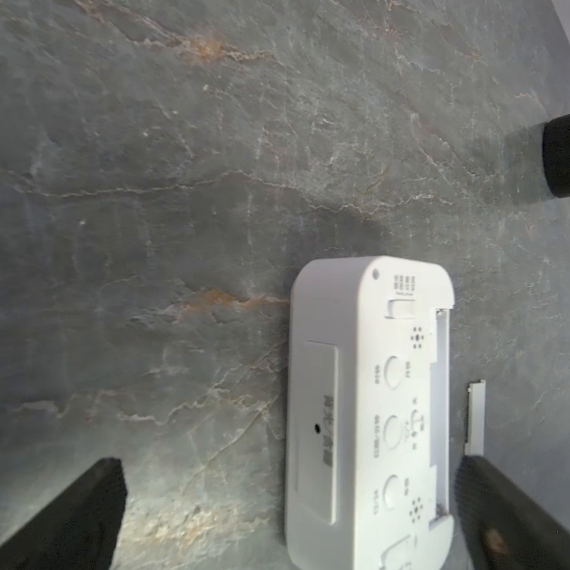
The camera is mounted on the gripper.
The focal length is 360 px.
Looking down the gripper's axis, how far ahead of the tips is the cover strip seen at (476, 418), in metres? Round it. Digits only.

0.15

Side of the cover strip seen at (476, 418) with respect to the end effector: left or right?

right

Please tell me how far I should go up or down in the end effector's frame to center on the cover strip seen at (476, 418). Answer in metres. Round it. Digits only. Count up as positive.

-0.14

